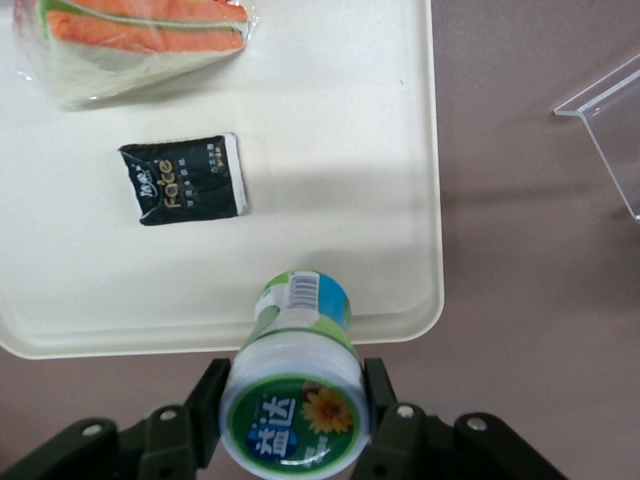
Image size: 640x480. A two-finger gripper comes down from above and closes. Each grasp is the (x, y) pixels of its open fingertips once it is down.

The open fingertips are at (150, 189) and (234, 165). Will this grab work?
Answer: No

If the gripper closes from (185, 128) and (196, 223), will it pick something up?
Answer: Yes

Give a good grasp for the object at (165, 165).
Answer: [[181, 123], [204, 228]]

